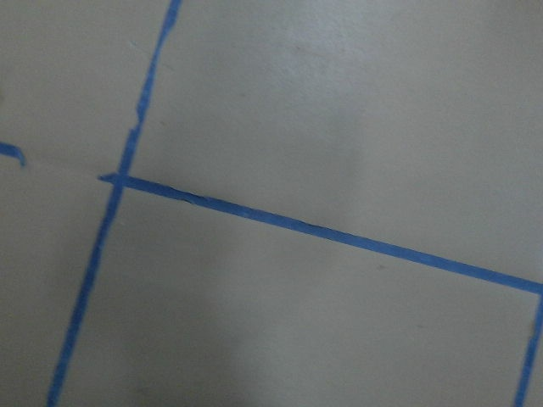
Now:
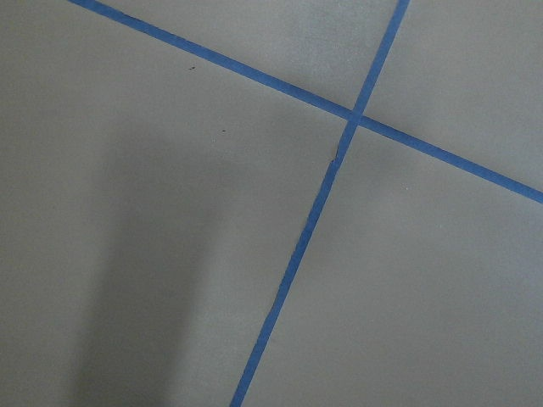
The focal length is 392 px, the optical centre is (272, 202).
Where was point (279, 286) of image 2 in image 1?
out of view
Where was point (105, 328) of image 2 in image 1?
out of view
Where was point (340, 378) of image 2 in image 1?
out of view
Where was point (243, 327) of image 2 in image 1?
out of view
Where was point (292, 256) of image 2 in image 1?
out of view
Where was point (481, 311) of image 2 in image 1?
out of view
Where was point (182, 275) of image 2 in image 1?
out of view
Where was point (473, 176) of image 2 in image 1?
out of view
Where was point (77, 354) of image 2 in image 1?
out of view
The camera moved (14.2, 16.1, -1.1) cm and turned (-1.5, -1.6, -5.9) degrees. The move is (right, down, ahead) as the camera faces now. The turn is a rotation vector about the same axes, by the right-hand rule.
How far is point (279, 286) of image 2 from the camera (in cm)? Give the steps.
In image 1: out of view, so can't triangulate
Estimated depth ≈ 37.4 cm
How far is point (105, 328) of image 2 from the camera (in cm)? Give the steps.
In image 1: out of view, so can't triangulate
Estimated depth ≈ 36.7 cm
